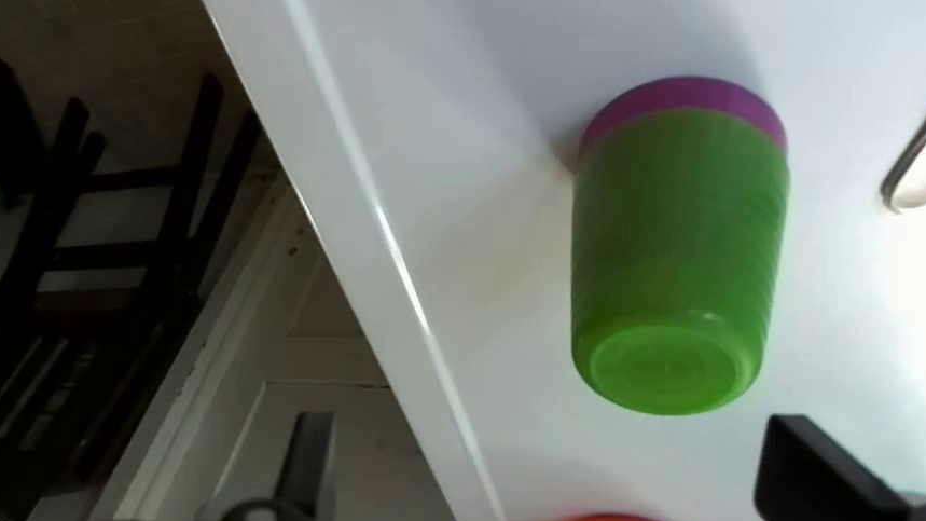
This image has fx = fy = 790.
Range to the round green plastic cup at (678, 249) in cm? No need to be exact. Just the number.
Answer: 23
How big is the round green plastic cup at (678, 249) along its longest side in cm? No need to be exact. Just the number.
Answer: 12
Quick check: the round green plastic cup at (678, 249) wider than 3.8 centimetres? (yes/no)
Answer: yes
